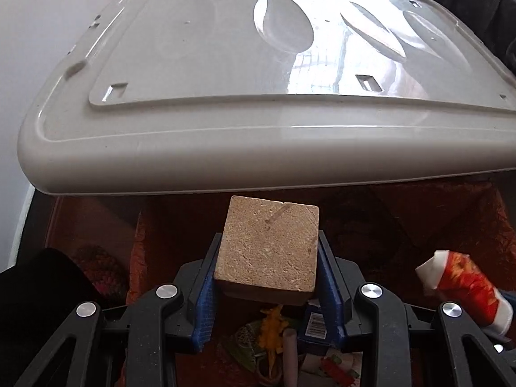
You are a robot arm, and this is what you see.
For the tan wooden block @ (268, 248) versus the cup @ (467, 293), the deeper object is the cup.
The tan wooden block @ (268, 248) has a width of three centimetres.
